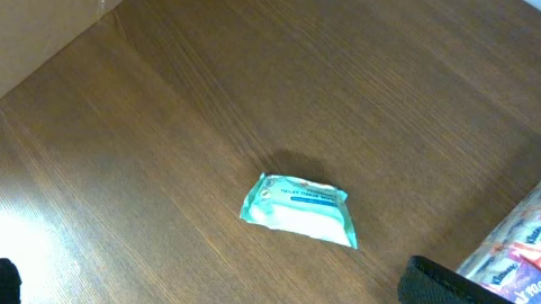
<question>Suppose a grasp at the current spot misses the long Kleenex tissue pack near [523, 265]. Seen from the camera, which side of the long Kleenex tissue pack did the empty grasp land on, right or left?
(a) left
(b) right</question>
<answer>a</answer>
<question>Laying a cloth over one half of the frame, right or left, which half leaves the long Kleenex tissue pack uncovered?
(a) right
(b) left</question>
<answer>b</answer>
<question>If the gripper needs to retreat from the teal wipes packet near [296, 205], does it go left or right from the camera's viewpoint?
(a) left
(b) right</question>
<answer>a</answer>
